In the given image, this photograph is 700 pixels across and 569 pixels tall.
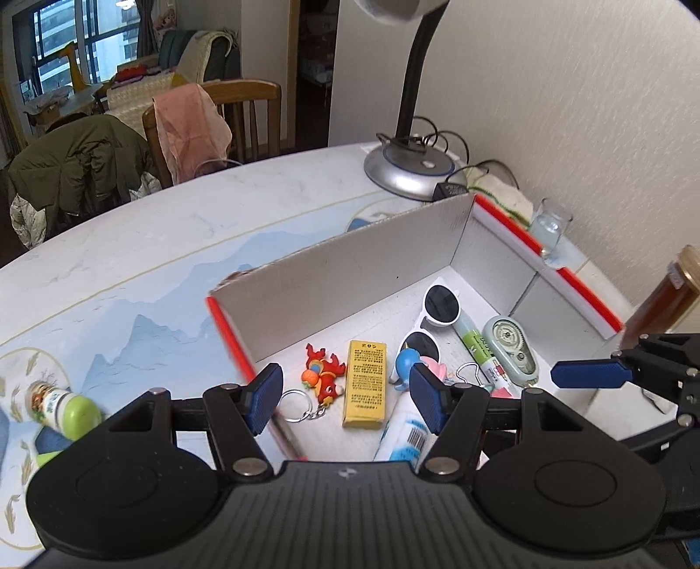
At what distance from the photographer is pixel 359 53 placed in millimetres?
776

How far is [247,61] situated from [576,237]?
73.79 inches

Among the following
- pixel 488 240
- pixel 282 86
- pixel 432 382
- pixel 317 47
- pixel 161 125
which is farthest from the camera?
pixel 317 47

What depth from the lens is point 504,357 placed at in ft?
0.965

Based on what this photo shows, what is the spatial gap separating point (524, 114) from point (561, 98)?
90mm

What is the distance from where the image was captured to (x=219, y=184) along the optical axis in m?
0.474

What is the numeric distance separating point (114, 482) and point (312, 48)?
3925 mm

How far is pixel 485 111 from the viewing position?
566 millimetres

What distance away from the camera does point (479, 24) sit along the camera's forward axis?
0.459 metres

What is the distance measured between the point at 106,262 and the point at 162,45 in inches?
157.25

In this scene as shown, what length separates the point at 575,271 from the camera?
0.421m

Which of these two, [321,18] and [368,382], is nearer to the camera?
[368,382]

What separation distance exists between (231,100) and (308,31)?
337.7cm

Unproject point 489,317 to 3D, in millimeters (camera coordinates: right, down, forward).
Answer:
(162, 29, 345)

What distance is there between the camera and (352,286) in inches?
11.68

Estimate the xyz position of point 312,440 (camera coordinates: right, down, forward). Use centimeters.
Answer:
(-2.8, 12.1, 24.6)

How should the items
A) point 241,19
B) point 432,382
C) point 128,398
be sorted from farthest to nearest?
point 241,19 > point 128,398 > point 432,382

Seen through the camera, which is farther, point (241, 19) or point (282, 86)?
point (282, 86)

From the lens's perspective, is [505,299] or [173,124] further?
[173,124]

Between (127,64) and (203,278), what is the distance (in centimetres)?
438.4

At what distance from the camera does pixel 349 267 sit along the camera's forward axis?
0.908 ft

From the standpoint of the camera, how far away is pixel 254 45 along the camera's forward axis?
4.716 feet

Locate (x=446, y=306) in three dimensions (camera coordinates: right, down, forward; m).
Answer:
(0.100, 0.014, 0.316)
